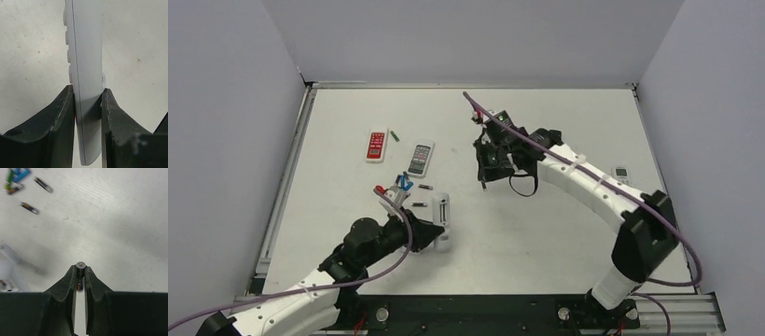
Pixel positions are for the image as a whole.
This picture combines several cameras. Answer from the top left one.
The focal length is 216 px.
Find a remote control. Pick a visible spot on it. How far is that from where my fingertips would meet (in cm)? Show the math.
Where the fingertips would meet: pixel (88, 92), depth ≈ 14.9 cm
Remote control: pixel (82, 43), depth ≈ 10.8 cm
Forward = object depth − fingertip depth = 10.8 − 14.9 = -4.1 cm
Right of the fingertips ≈ -0.1 cm
Down from the fingertips ≈ -2.9 cm
Distance = √(forward² + right² + down²) = √((-4.1)² + (-0.1)² + (-2.9)²) = 5.0 cm
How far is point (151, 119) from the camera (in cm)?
35.1
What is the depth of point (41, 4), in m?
0.29
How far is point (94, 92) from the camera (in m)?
0.12
